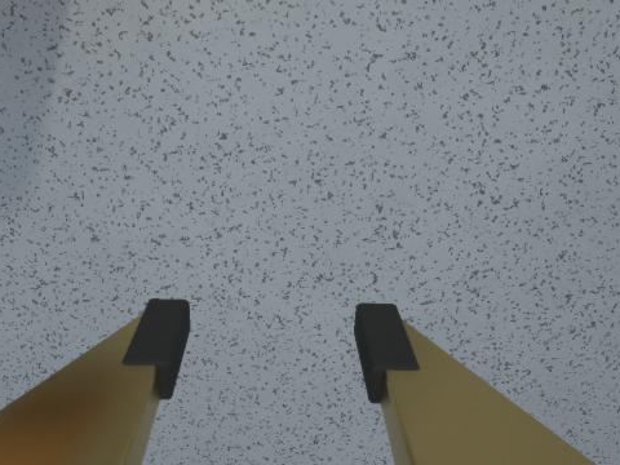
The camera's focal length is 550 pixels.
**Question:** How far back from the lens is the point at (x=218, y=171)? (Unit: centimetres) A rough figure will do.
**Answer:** 21 cm

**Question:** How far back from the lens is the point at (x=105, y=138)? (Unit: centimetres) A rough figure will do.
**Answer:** 20 cm

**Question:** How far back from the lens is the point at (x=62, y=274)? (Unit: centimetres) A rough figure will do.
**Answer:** 23 cm

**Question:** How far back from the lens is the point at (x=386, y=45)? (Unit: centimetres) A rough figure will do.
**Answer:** 19 cm

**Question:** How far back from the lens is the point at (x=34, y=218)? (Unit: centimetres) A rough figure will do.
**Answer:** 22 cm

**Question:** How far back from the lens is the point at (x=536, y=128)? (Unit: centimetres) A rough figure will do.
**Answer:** 21 cm

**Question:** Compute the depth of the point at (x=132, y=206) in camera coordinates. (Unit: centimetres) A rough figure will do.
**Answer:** 21 cm

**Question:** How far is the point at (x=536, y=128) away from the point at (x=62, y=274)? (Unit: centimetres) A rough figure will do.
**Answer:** 20 cm

